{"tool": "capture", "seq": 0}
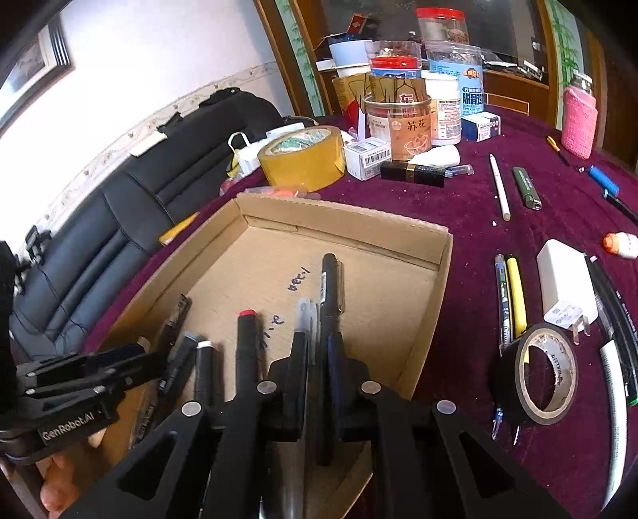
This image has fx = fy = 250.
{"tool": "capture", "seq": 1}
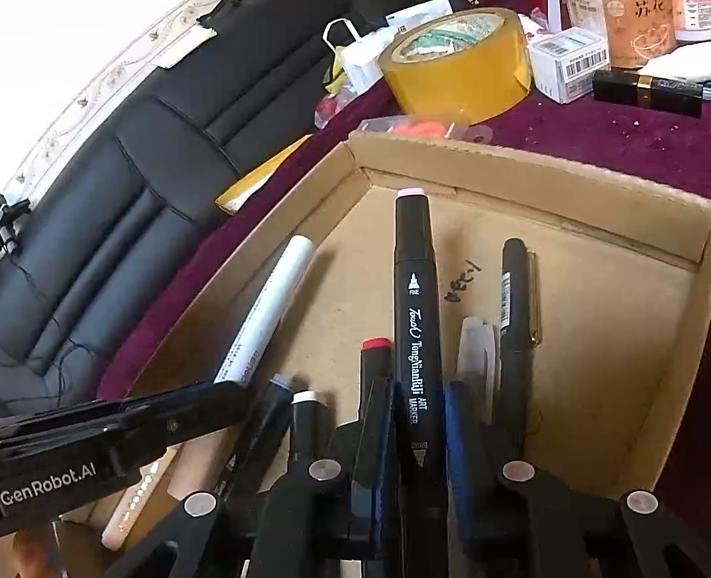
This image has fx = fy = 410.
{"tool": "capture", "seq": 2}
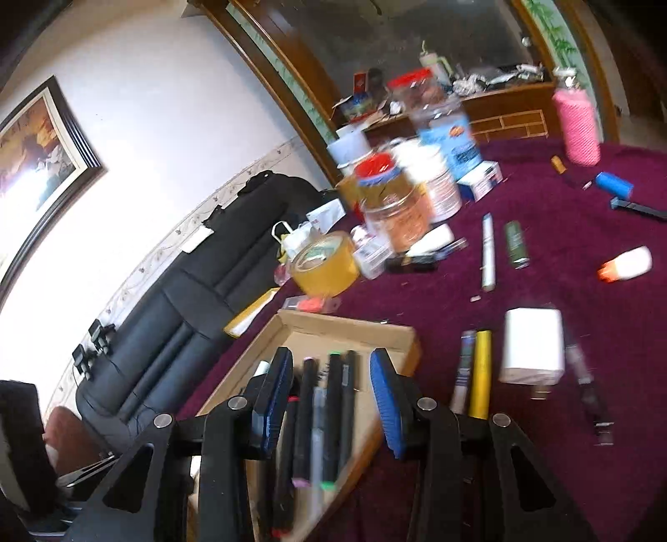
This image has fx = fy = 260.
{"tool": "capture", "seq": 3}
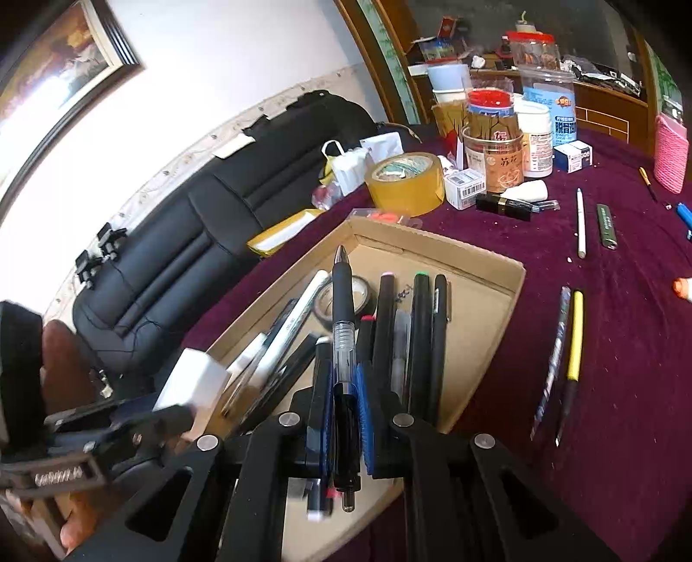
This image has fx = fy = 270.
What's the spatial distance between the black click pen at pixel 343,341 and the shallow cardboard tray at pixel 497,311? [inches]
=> 5.9 inches
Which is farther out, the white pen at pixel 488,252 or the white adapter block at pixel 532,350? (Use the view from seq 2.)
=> the white pen
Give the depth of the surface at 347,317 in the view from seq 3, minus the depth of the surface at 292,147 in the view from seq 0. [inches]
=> -6.6 inches
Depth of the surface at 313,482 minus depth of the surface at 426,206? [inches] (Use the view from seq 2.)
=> -6.9 inches
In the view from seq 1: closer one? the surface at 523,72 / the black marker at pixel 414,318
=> the black marker at pixel 414,318
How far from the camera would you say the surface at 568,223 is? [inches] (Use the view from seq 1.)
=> 6.4 inches
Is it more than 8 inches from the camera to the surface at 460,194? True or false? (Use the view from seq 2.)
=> true
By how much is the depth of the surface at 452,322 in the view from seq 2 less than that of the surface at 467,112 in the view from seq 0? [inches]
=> 1.8 inches
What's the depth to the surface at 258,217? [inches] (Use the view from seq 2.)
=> 51.0 inches
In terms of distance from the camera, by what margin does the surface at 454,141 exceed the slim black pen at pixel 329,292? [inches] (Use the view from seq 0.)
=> 4.6 inches
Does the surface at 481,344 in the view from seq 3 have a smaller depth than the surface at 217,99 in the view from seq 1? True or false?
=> true
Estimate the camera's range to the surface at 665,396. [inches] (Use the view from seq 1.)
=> 3.9 inches
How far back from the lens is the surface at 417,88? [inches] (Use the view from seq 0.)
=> 7.7 inches
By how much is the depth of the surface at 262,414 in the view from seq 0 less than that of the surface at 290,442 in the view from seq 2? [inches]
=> 5.5 inches
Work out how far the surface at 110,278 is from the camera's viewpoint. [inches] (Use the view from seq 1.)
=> 36.8 inches
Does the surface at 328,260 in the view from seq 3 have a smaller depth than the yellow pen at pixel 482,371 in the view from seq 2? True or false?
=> false
